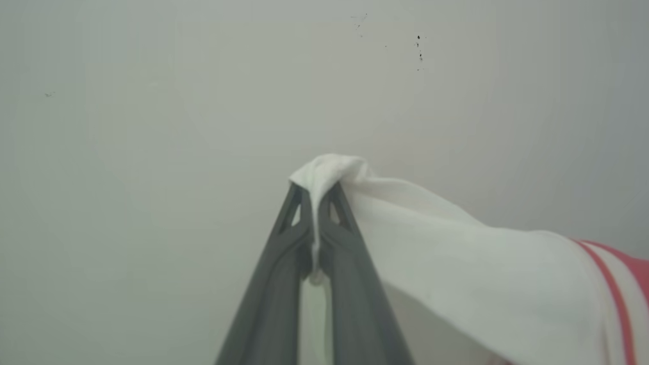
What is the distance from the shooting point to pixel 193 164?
440mm

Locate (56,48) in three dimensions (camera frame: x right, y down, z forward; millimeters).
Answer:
(-341, -170, 383)

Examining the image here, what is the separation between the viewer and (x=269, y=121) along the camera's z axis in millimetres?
442

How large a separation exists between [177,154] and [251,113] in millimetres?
116

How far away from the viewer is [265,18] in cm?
41.0

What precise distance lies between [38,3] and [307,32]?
0.342 metres

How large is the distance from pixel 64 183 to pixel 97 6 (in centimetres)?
23.7

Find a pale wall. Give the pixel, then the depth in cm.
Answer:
(177, 68), 41.0 cm

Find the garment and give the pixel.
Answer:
(498, 285)

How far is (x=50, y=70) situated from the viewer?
1.276ft

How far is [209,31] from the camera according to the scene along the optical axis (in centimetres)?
40.6

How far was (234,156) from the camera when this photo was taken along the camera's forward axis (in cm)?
44.7

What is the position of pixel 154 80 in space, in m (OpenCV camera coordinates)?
(-0.225, -0.135, 0.409)

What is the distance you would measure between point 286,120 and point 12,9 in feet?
1.218

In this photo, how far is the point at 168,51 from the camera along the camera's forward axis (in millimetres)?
404

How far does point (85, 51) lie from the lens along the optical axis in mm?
390
